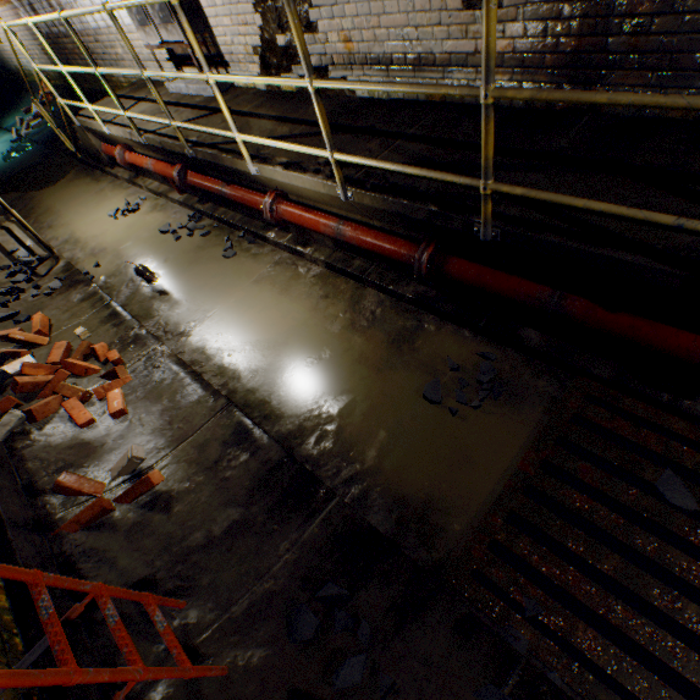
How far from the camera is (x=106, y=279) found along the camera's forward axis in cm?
522

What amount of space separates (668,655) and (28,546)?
3.35 meters

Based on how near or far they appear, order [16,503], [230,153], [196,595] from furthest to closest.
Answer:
[230,153]
[16,503]
[196,595]

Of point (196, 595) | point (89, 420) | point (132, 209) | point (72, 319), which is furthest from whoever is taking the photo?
point (132, 209)

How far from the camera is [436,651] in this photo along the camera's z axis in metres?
1.83

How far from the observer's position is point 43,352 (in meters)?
4.08

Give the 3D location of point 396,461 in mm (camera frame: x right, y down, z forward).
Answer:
(320, 767, 2642)

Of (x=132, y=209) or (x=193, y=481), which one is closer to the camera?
(x=193, y=481)

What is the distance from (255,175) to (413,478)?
326 cm

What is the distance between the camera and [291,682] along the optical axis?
183 centimetres

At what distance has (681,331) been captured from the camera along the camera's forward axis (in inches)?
83.0

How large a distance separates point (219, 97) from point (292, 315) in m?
1.92

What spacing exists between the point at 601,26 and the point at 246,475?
147 inches

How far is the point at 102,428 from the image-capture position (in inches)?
126

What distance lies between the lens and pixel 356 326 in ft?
11.6

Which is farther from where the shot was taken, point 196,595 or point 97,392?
point 97,392

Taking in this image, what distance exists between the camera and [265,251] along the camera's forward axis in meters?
4.68

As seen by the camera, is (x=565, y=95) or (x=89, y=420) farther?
(x=89, y=420)

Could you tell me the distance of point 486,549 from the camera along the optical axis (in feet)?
7.03

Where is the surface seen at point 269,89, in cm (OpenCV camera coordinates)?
(-100, -325, 507)

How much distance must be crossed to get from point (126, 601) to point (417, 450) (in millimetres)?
1887

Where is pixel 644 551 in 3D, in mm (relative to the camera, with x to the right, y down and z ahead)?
(1532, 1051, 1945)

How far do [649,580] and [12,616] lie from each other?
10.3 ft
